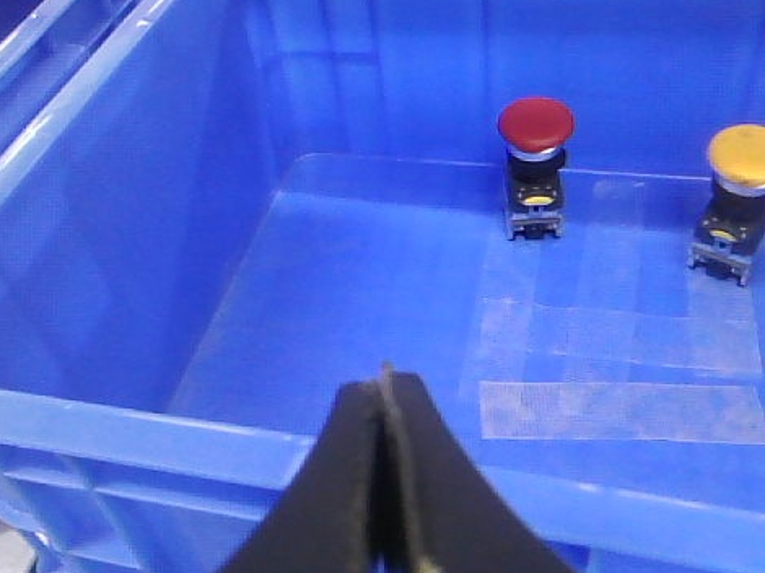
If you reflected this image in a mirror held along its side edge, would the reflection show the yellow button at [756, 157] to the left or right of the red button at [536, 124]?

Left

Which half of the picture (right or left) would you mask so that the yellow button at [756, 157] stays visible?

Left

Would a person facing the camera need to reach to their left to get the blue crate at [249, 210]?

No

